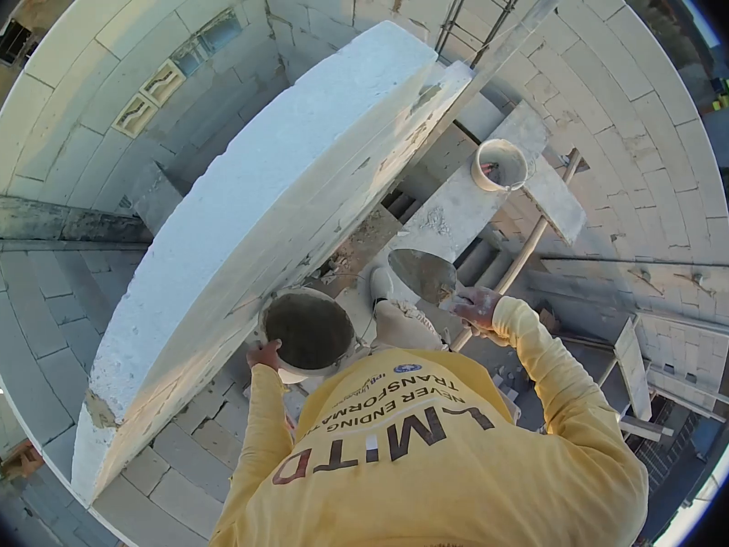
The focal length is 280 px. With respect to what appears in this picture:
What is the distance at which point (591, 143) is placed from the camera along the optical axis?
1.132 m

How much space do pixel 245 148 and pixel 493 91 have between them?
1.859 m

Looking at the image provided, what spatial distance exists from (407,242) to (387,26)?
1130 millimetres

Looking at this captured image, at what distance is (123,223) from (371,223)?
8.106ft

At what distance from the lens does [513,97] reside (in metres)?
1.360

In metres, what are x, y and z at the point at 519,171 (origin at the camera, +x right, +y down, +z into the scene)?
(0.772, -0.491, 1.161)

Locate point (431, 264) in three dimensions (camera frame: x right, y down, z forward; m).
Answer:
(0.135, -0.018, 0.558)

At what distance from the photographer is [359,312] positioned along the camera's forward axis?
1.289 m

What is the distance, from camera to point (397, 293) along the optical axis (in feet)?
4.275

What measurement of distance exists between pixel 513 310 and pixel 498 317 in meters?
0.027

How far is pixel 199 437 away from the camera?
34.55 inches

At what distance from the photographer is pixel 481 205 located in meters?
1.303

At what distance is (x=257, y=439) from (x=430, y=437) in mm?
332

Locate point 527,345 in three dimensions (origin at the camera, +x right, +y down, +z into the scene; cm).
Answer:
(24.6, 11.0, 36.2)

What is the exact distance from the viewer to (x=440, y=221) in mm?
1315

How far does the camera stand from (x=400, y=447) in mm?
212

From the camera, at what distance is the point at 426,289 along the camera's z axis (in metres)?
0.564

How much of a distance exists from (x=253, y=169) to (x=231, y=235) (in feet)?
0.199
